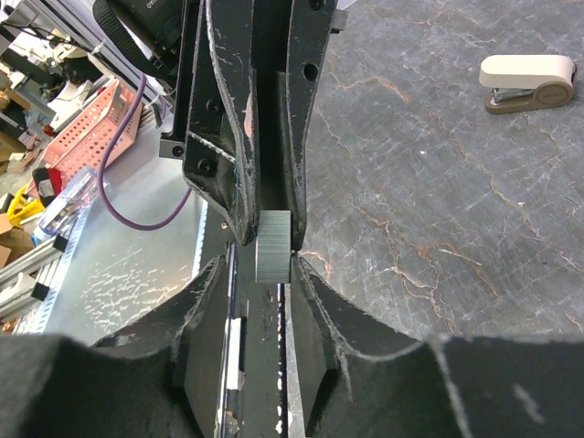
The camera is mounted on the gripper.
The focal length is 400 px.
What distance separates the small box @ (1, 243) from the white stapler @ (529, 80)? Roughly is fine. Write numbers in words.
Two hundred seventy-seven centimetres

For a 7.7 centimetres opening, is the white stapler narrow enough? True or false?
True

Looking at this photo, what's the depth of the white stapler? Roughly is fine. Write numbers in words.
Thirty-one centimetres

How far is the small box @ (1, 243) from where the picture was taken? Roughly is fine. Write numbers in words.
Two hundred forty centimetres

